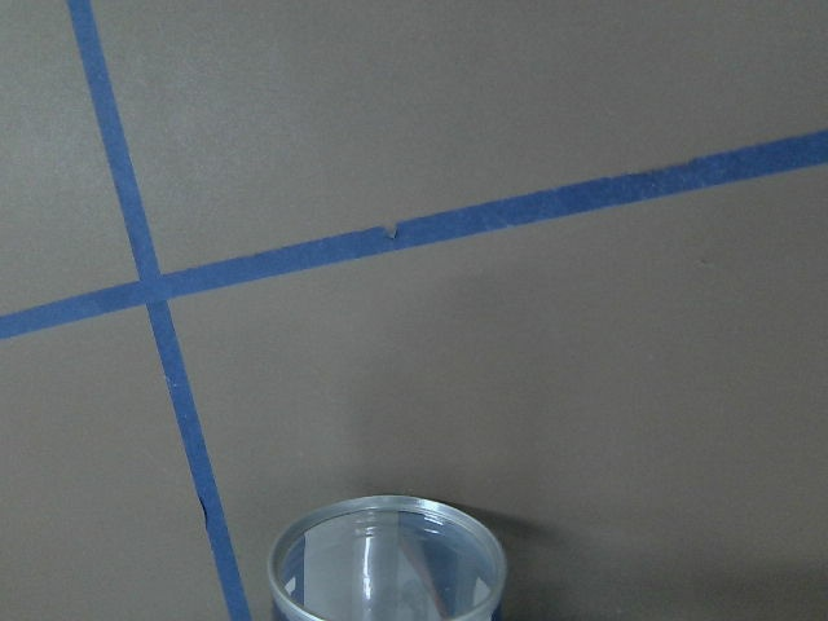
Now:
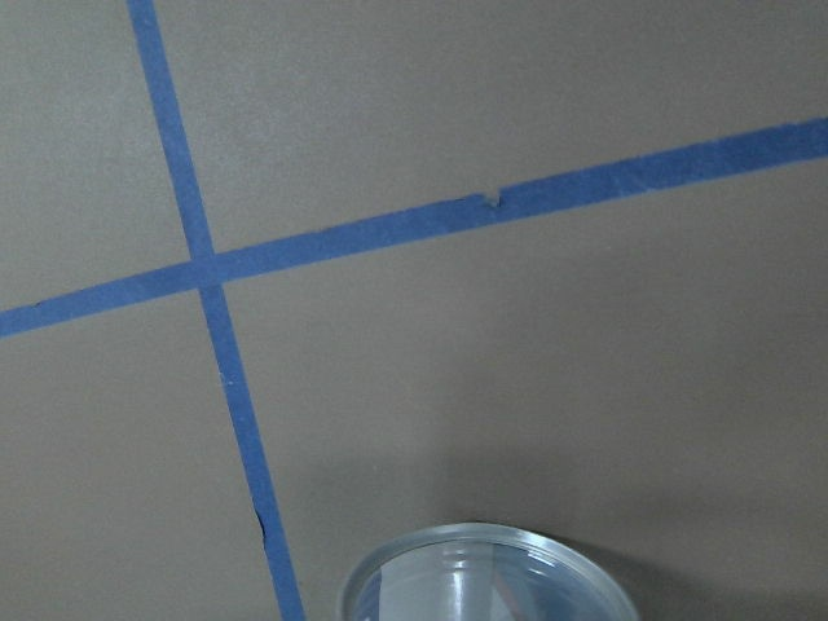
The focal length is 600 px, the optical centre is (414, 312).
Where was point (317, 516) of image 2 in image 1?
[252, 497]
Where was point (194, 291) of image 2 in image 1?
[142, 307]
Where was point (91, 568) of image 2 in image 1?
[47, 556]
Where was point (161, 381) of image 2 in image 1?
[112, 385]
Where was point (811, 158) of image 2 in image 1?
[624, 203]
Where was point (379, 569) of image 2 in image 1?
[303, 537]
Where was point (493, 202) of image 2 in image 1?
[391, 234]
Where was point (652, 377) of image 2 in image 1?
[516, 371]
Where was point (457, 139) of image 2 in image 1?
[362, 182]
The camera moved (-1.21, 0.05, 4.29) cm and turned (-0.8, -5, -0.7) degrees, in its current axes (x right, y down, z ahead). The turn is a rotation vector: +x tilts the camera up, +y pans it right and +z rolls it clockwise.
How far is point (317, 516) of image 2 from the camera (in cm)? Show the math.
In image 1: (252, 497)
Lens distortion: small
With the camera's turn undone = (252, 497) rotated by (0.8, 5, 0.7) degrees = (305, 483)
Shift in y = 483 - 516 = -33 px
Pixels from centre = 483 - 312 = 171 px
Depth = (focal length * move down - pixels from centre * move ahead) / shift = (600 * 0.05 - 171 * 4.29) / (-33) = (30 - 733.59) / (-33) = -703.59 / (-33) = 21.3 cm
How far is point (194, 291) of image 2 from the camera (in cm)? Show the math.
In image 1: (142, 307)
Lens distortion: small
With the camera's turn undone = (142, 307) rotated by (0.8, 5, 0.7) degrees = (203, 296)
Shift in x = 203 - 194 = 9 px, too small to triangulate
Depth: about 21.3 cm
